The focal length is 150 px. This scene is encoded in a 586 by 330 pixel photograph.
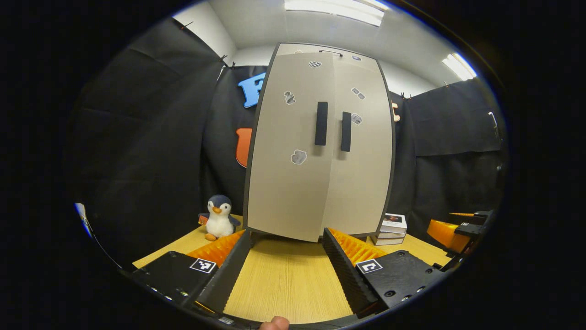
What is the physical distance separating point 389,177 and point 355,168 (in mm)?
145

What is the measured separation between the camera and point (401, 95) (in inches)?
39.63

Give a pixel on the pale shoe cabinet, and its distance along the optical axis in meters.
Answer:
(320, 151), 0.385 meters

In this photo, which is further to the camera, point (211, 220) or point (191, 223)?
point (191, 223)

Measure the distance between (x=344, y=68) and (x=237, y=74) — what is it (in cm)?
106.4

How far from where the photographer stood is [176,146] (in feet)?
2.288

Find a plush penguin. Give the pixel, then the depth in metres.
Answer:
(219, 222), 0.553 metres

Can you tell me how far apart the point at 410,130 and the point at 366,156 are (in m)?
1.048

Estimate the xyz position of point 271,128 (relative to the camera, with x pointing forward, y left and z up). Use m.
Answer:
(0.436, 0.064, 0.135)

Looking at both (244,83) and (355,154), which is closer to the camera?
(355,154)

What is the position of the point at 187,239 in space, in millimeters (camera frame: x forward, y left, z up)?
(477, 490, -385)

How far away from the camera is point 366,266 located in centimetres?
6.4

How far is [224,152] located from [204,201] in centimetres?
49.5

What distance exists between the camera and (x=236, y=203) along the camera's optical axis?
3.268 ft

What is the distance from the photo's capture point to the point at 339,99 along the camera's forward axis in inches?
16.01

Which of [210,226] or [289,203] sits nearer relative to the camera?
[289,203]

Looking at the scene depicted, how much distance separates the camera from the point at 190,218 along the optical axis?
84.6 cm

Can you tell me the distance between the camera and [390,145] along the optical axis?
41.9cm

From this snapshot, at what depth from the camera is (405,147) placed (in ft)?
3.193
